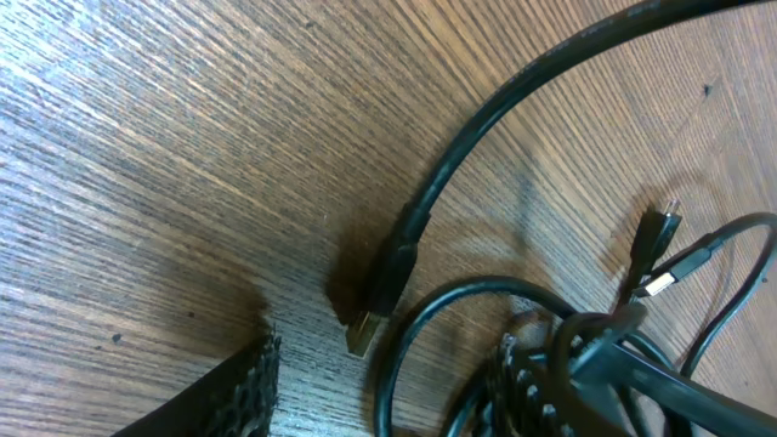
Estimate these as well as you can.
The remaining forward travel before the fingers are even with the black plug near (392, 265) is 2 cm.
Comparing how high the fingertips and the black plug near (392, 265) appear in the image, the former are lower.
